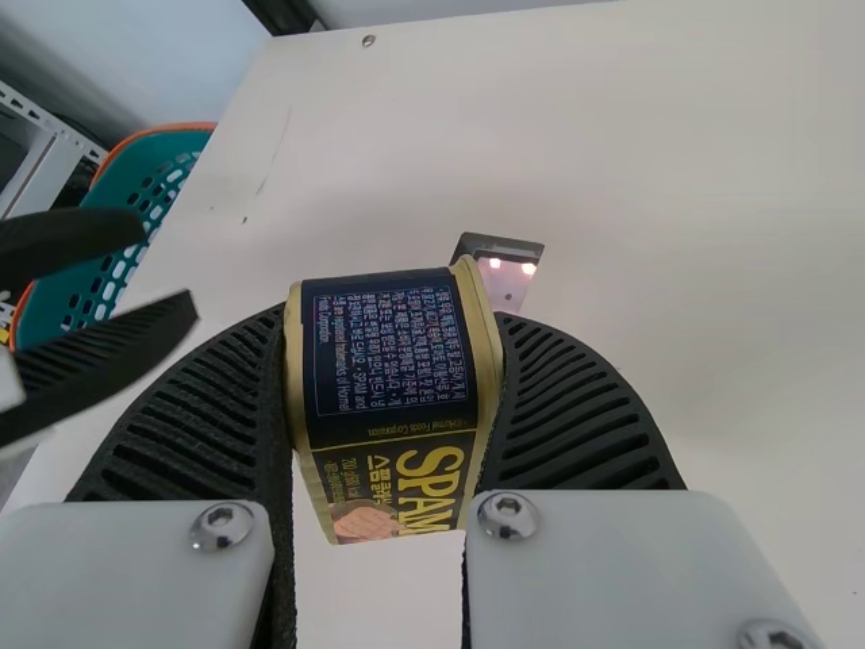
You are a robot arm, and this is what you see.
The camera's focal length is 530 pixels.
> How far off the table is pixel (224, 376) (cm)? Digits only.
22.0
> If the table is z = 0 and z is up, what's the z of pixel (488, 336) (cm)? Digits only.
18.9
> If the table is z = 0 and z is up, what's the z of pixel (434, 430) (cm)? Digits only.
19.0
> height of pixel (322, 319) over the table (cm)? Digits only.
20.5
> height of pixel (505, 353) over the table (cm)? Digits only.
19.0
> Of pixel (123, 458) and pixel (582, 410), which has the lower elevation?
pixel (582, 410)
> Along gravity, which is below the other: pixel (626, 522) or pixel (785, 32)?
pixel (785, 32)
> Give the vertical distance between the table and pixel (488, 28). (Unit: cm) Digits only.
0.0
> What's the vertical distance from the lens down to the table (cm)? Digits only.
28.7
